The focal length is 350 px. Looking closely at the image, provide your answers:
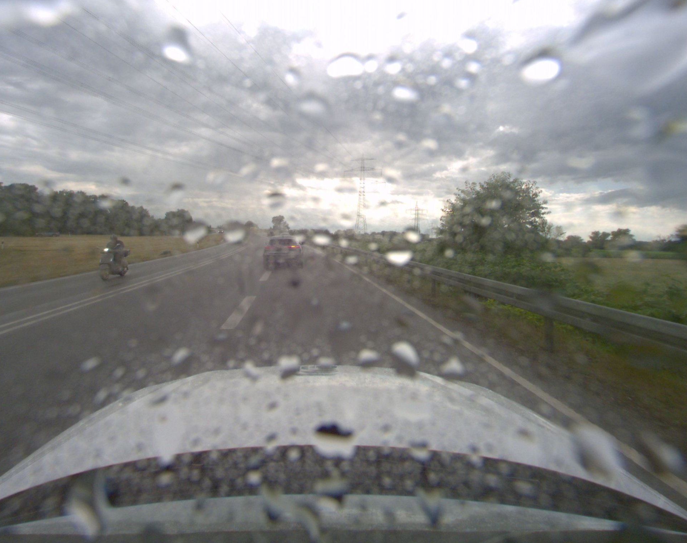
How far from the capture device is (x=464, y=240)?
17.0 meters

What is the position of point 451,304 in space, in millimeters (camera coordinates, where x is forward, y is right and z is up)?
(7546, 2171, -642)

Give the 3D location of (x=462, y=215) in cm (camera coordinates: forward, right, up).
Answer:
(1517, 493, 239)

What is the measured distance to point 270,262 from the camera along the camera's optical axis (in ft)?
45.8

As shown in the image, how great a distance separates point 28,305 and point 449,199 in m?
16.4

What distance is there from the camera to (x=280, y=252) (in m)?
14.0

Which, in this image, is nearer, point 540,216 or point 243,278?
point 243,278

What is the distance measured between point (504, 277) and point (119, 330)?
10.5m

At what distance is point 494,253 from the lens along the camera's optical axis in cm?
1491

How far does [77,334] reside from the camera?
5407 millimetres

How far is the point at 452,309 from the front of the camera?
7415mm

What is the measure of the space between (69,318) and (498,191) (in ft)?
53.0

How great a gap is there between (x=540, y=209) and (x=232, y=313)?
1427 cm

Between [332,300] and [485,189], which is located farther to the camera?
[485,189]

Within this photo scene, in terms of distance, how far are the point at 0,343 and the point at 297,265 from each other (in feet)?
32.3

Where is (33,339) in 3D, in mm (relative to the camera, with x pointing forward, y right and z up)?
(5080, -4871, -1066)

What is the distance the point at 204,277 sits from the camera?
1274 centimetres

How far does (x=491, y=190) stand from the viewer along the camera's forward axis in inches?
681

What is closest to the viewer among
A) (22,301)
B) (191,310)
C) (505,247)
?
(191,310)

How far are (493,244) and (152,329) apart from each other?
1333cm

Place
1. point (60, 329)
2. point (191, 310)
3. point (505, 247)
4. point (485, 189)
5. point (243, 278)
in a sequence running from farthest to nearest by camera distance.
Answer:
point (485, 189)
point (505, 247)
point (243, 278)
point (191, 310)
point (60, 329)

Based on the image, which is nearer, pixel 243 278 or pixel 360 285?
pixel 360 285

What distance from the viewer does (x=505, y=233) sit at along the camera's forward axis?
49.2 feet
